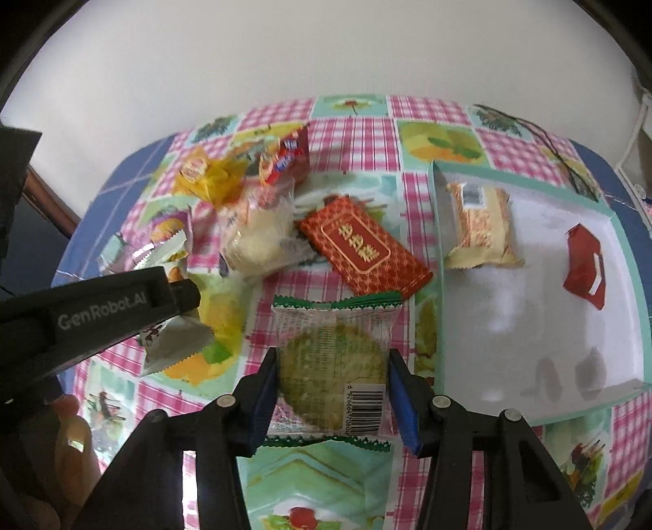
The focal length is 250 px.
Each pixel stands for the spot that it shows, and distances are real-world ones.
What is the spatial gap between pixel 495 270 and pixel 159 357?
26.4 cm

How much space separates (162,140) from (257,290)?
0.533 m

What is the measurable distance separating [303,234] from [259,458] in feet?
0.639

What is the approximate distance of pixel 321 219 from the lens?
0.218 metres

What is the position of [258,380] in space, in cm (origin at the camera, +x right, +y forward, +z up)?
(-2.7, 8.9, -3.6)

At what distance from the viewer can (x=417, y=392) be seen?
8.1 centimetres

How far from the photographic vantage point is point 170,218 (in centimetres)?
22.6

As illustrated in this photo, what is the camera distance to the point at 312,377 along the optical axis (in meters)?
0.105

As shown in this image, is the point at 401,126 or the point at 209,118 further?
the point at 209,118

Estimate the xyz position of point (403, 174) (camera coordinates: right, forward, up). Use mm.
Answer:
(79, 246, 123)

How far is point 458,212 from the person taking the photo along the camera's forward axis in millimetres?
191

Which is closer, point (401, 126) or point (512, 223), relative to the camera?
point (512, 223)

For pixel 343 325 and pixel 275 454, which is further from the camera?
pixel 275 454

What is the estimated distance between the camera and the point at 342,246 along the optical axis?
204 mm

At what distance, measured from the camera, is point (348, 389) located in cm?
10.3

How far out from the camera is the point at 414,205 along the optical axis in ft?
0.746

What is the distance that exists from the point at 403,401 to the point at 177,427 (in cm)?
8.0
